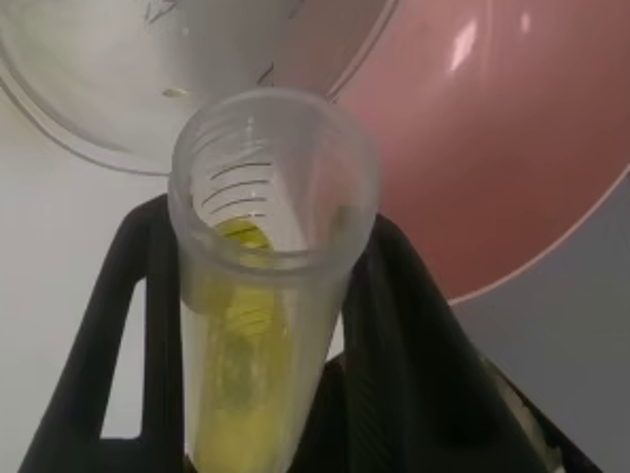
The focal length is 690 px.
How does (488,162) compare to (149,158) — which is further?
(488,162)

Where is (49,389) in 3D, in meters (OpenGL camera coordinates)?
(-0.119, -0.069, -0.293)

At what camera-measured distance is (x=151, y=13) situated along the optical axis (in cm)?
21.9

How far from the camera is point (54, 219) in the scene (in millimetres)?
243

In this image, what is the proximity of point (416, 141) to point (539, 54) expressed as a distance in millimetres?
55

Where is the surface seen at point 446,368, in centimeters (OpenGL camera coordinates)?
(1.6, -1.7, -9.1)

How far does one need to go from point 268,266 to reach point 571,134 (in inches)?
8.51

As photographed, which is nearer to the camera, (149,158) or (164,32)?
(164,32)

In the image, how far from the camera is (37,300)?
260mm

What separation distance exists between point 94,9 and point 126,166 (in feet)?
0.20

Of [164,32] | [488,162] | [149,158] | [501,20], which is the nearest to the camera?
[164,32]

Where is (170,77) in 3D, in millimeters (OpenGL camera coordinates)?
(-50, 55, -236)

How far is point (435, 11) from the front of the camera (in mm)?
266

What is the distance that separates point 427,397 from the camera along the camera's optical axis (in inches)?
3.48

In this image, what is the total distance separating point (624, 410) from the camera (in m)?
0.60

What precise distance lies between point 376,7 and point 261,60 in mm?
82

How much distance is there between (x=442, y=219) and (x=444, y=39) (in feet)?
0.23

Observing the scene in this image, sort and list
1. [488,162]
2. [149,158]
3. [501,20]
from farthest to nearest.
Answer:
1. [488,162]
2. [501,20]
3. [149,158]

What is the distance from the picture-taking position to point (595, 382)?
619mm

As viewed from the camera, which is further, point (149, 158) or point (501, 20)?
point (501, 20)

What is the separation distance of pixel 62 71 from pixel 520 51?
17.4cm

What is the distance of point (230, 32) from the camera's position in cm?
23.9

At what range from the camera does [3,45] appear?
198 millimetres
